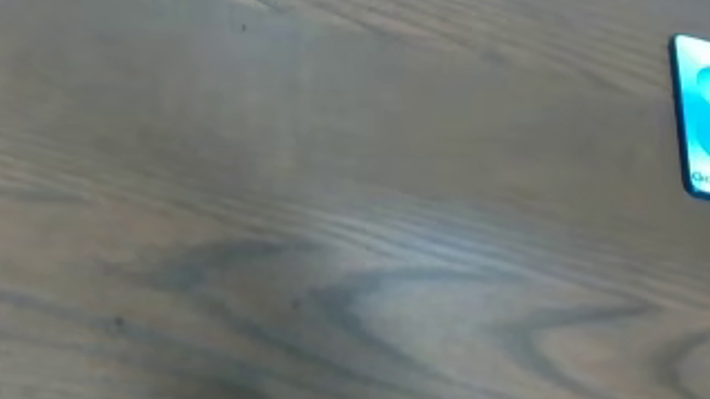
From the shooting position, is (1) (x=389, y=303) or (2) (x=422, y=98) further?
(2) (x=422, y=98)

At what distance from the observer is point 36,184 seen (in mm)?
412

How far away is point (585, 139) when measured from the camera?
50.9cm

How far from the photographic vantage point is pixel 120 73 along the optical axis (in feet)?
1.517

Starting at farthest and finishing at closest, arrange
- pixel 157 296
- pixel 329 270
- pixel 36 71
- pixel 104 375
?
1. pixel 36 71
2. pixel 329 270
3. pixel 157 296
4. pixel 104 375

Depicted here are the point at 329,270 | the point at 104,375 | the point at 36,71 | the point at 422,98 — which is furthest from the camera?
the point at 422,98

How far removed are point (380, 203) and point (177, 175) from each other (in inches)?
4.89

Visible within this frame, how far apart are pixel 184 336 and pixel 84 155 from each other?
128 mm

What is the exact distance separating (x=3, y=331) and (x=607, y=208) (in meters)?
0.374

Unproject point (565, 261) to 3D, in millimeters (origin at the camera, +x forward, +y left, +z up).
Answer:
(453, -134, -40)

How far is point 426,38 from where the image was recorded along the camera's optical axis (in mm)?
531

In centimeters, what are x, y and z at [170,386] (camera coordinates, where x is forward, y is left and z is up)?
(36.9, 9.5, -9.7)

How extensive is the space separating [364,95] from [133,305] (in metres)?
0.207

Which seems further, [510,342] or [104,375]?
[510,342]

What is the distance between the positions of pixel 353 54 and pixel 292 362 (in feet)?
0.751

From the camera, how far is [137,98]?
1.495 ft

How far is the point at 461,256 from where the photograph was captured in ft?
1.448

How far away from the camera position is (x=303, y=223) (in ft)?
1.415

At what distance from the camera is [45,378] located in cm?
35.9

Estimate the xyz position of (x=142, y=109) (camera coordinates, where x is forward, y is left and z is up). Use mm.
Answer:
(452, 132, 56)

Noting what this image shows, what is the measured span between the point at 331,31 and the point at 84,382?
0.288 metres

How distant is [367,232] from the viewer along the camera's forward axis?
1.433 ft

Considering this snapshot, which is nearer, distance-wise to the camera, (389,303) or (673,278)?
(389,303)
